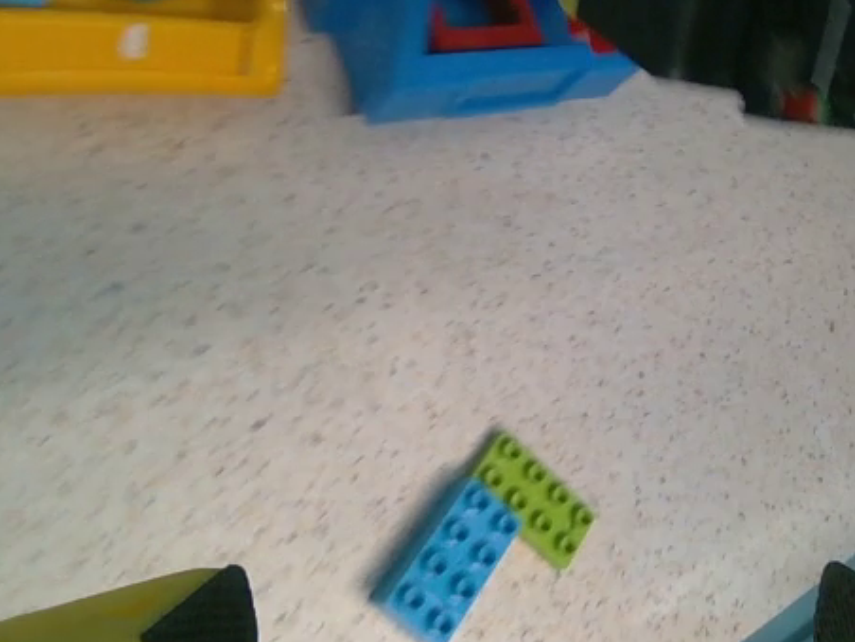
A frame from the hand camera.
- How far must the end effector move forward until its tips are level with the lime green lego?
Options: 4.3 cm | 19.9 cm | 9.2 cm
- 19.9 cm
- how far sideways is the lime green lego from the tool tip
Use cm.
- 1.0 cm to the right
